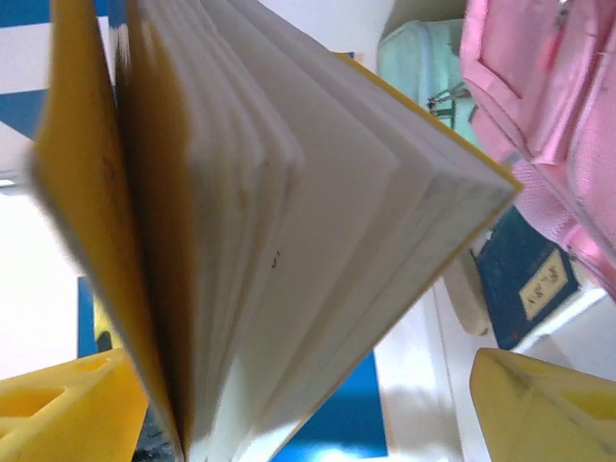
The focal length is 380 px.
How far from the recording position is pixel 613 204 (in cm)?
18.8

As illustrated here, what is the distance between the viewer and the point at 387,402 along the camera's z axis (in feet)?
2.394

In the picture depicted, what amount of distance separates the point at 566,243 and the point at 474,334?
0.275 metres

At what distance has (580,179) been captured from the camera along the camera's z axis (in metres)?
0.213

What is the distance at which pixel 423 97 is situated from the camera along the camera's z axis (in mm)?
396

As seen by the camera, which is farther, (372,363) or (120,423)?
(372,363)

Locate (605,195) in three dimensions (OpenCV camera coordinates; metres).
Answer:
(0.154, -0.017, 0.191)

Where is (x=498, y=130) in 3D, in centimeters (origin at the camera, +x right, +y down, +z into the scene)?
(16.8, -8.6, 32.6)

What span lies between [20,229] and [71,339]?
0.238 m

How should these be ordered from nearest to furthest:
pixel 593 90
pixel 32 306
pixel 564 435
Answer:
pixel 564 435 → pixel 593 90 → pixel 32 306

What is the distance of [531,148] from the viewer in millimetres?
267

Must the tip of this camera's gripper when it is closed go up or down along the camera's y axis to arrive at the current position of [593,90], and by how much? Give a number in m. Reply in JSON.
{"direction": "up", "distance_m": 0.105}

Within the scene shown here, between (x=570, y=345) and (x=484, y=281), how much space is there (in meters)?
0.144

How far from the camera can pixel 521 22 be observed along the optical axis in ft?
0.835

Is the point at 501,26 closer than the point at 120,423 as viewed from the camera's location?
No

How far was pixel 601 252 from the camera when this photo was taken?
244 millimetres

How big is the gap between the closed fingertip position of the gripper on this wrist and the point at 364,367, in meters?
0.705

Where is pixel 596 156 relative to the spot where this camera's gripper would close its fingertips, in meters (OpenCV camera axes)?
(0.150, -0.072, 0.100)

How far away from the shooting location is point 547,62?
23.2 centimetres

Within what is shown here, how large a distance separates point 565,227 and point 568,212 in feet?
0.047

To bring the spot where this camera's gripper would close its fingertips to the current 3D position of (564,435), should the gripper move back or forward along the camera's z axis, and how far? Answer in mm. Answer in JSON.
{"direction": "back", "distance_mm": 32}

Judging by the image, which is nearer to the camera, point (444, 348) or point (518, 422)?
point (518, 422)

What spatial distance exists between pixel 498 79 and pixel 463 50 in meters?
0.056

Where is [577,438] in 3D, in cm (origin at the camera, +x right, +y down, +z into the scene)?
(4.3, 3.3, 5.9)

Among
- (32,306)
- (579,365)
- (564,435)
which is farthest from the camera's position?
(32,306)

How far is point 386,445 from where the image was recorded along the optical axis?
714 millimetres

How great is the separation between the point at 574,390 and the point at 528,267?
34.1cm
